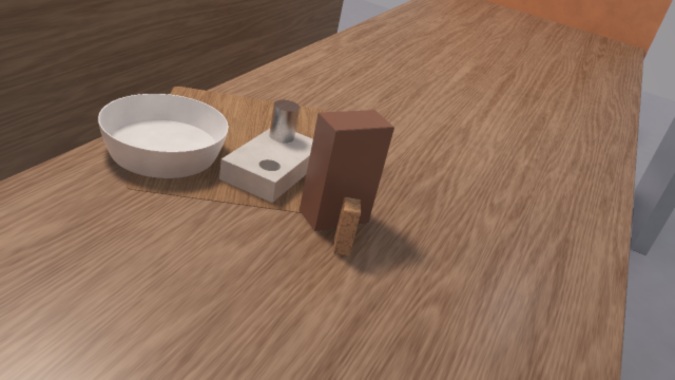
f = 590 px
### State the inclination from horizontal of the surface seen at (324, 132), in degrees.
90°.

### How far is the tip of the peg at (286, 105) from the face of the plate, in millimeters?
43 mm.

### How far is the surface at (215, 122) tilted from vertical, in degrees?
14°.

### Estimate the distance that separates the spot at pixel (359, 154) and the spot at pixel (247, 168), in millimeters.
136 mm.

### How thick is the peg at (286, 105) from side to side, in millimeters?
32 mm.

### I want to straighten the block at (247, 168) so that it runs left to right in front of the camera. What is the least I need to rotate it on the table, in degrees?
65°.

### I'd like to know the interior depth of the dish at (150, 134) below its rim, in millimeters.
32 mm.

